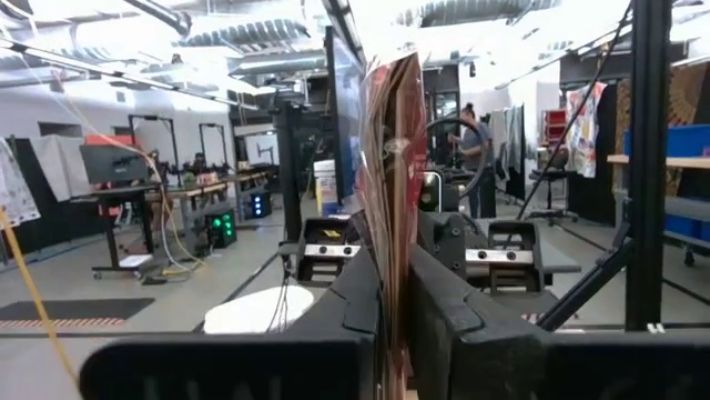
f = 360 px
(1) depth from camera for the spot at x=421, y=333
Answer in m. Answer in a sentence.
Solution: That's 0.08 metres.
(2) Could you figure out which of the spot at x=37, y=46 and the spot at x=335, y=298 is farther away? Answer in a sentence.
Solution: The spot at x=37, y=46 lies farther out.
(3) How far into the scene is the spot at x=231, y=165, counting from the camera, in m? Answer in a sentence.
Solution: The spot at x=231, y=165 sits about 5.66 metres away.
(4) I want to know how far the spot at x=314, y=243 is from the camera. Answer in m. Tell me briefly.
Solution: Estimated at 0.31 metres.
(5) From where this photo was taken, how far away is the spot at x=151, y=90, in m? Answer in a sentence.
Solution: The depth is 5.12 metres.
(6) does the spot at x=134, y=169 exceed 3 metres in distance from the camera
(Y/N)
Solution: Y.
